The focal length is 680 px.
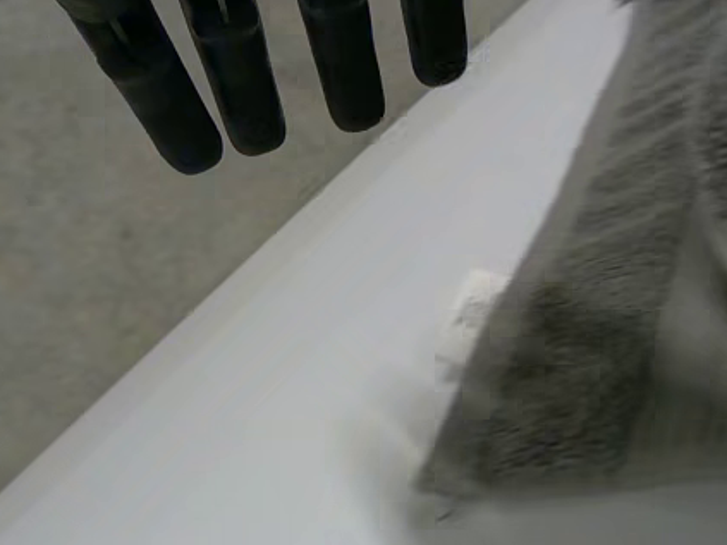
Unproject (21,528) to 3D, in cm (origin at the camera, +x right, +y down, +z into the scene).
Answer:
(-24.4, 18.5, 50.6)

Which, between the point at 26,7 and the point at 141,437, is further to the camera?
the point at 26,7

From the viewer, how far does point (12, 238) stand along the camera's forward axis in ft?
2.149

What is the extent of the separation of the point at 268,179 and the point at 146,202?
122 mm

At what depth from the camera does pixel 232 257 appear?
0.719m

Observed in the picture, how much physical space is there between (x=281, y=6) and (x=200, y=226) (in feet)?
0.785

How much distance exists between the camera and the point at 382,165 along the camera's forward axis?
62.5 cm

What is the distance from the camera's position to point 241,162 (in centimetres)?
71.2

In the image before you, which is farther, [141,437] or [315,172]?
[315,172]

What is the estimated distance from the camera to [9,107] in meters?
0.643

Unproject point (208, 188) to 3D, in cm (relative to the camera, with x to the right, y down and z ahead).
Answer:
(-15.5, -8.5, 70.5)

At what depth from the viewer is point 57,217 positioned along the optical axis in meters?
0.665

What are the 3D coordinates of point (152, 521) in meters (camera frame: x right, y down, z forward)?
(-0.105, 0.125, 0.346)

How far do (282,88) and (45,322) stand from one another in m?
0.326

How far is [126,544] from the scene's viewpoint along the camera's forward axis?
0.345 metres

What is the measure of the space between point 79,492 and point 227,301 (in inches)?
8.22

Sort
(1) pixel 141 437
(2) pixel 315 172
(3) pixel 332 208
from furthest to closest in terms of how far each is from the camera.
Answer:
(2) pixel 315 172 → (3) pixel 332 208 → (1) pixel 141 437

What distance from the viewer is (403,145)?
0.629 m

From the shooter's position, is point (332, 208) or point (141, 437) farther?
point (332, 208)

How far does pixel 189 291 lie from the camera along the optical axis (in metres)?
0.710

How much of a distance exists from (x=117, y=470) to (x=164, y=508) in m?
0.118

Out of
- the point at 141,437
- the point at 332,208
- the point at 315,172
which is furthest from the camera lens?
the point at 315,172

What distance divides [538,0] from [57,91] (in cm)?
50.6
